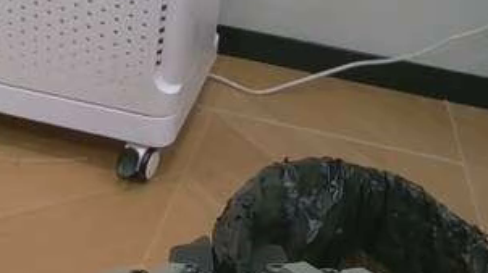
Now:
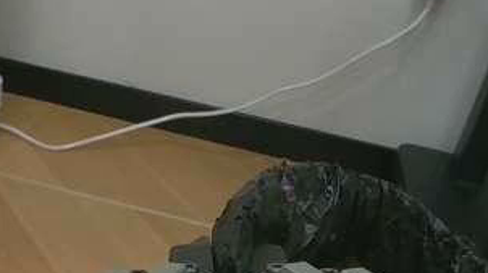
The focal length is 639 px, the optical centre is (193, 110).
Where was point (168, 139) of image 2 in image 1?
[345, 86]
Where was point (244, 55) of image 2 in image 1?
[414, 11]
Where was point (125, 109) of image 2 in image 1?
[307, 61]
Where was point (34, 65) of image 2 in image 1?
[226, 26]
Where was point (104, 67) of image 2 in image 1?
[288, 25]
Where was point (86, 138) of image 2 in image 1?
[280, 84]
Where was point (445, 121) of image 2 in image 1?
out of view
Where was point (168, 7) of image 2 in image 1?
out of view
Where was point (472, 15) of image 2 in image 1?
out of view
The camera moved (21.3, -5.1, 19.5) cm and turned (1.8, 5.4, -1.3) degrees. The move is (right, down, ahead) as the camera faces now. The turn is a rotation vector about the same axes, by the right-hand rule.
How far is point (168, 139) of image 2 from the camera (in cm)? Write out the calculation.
In image 1: (345, 86)
Lens distortion: small
With the camera's turn undone = (345, 86) rotated by (-1.8, -5.4, 1.3) degrees = (283, 109)
Disparity in x = 283 - 168 = 115 px
Pixels from centre = 283 - 193 = 90 px
Depth = (focal length * move right - pixels from centre * move ahead) / disparity = (639 * 21.3 - 90 * 19.5) / 115 = (13610.7 - 1755) / 115 = 11855.7 / 115 = 103.1 cm
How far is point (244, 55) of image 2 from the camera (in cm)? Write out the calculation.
In image 1: (414, 11)
Lens distortion: small
With the camera's turn undone = (414, 11) rotated by (-1.8, -5.4, 1.3) degrees = (350, 38)
Disparity in x = 350 - 244 = 106 px
Pixels from centre = 350 - 193 = 157 px
Depth = (focal length * move right - pixels from centre * move ahead) / disparity = (639 * 21.3 - 157 * 19.5) / 106 = (13610.7 - 3061.5) / 106 = 10549.2 / 106 = 99.5 cm
